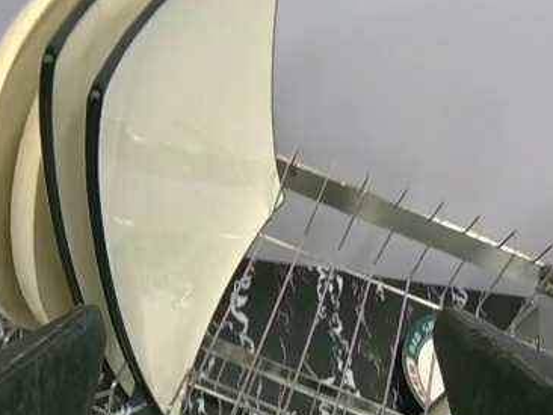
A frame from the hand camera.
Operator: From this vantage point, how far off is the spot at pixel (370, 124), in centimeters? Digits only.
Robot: 69.4
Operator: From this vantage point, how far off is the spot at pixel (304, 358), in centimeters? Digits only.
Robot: 74.2
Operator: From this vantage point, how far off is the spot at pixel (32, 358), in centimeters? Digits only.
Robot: 10.1
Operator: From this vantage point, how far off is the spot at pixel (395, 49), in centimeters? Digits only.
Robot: 62.3
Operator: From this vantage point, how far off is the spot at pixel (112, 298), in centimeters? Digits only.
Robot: 24.4
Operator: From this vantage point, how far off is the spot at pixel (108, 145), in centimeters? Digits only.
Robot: 20.8
